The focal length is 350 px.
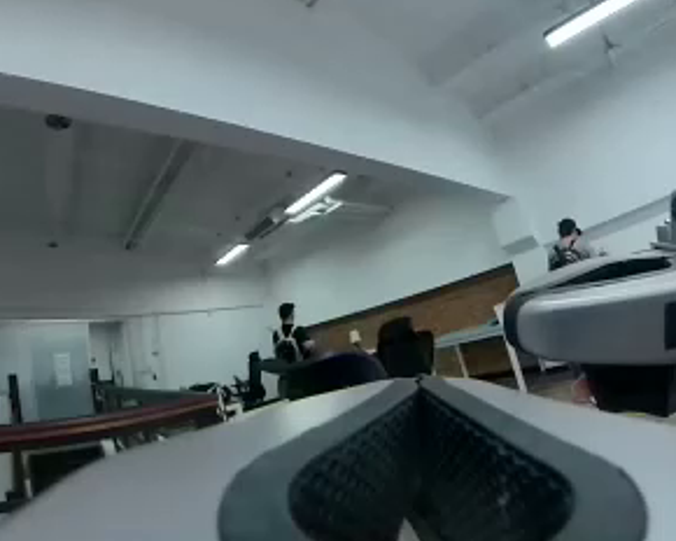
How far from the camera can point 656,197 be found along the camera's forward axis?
2504mm

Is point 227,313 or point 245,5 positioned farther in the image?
point 227,313

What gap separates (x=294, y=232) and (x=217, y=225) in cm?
129.8

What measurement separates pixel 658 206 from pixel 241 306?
6405 mm

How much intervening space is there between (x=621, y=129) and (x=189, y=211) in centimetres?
570.6

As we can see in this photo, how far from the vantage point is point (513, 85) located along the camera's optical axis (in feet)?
10.276

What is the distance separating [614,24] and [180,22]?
3.575m

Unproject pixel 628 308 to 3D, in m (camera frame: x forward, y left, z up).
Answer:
(0.106, -0.107, -0.019)

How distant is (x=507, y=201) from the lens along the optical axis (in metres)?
3.522

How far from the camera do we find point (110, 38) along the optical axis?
1222 mm

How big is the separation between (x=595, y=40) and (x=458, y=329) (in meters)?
3.746

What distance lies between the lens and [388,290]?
5172 mm

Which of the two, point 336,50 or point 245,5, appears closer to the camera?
point 245,5

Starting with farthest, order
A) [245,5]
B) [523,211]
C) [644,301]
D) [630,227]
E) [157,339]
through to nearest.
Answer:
[157,339]
[523,211]
[630,227]
[245,5]
[644,301]

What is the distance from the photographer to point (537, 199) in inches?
133.05

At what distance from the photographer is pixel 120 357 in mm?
5584

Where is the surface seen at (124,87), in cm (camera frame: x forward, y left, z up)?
(124.3, 89.9, 69.5)

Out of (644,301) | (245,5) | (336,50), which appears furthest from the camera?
(336,50)

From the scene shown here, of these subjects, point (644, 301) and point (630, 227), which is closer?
point (644, 301)

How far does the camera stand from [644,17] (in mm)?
1973

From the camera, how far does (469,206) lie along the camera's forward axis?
4176mm

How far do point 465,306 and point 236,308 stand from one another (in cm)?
406.0

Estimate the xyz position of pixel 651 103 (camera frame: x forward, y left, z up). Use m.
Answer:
(2.349, -3.064, 1.560)
